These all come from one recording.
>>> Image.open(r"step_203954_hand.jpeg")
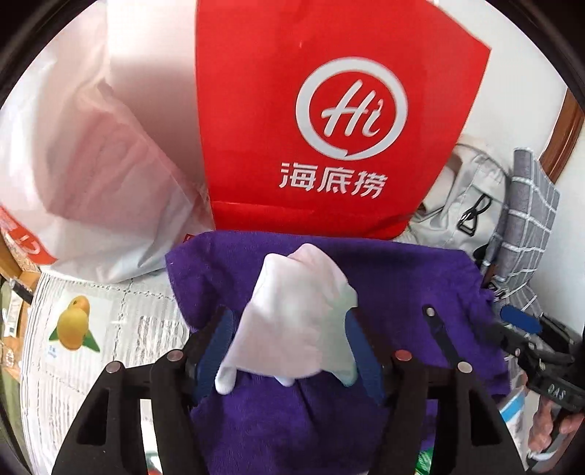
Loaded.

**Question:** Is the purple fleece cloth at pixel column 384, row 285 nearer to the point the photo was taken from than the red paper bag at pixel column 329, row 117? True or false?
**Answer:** false

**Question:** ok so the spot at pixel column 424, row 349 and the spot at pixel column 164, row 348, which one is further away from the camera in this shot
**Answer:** the spot at pixel column 424, row 349

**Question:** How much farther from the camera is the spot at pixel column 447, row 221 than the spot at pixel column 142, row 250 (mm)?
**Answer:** 70 millimeters

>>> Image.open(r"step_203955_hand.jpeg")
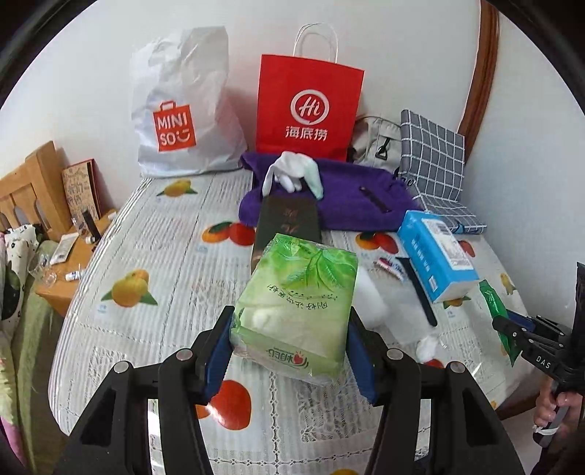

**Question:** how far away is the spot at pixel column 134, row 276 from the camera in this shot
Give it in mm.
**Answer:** 259 millimeters

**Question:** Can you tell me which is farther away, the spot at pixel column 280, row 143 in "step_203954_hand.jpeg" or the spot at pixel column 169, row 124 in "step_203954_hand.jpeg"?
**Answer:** the spot at pixel column 169, row 124 in "step_203954_hand.jpeg"

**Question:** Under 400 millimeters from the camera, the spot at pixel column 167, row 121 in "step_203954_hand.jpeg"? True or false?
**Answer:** true

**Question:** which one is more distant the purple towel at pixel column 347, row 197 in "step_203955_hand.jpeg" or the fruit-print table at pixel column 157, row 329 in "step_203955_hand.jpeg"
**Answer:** the purple towel

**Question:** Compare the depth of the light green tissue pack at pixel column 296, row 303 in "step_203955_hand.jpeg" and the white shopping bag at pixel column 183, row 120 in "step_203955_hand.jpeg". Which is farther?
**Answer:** the white shopping bag

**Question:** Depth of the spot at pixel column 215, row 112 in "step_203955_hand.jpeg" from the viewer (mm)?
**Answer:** 333 millimeters

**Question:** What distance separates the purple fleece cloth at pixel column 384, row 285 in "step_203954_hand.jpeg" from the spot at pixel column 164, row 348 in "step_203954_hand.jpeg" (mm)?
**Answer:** 232 millimeters

